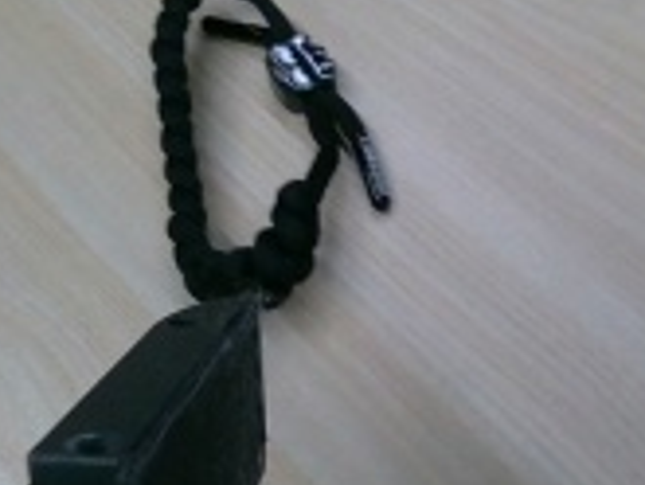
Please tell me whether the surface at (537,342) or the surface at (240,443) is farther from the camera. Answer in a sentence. The surface at (537,342) is further.
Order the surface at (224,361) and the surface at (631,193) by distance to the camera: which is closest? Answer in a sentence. The surface at (224,361) is in front.
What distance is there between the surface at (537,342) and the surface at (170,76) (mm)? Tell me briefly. ~98 mm
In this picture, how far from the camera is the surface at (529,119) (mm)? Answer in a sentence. Its depth is about 187 mm.
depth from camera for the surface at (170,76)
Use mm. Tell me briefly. About 194 mm.
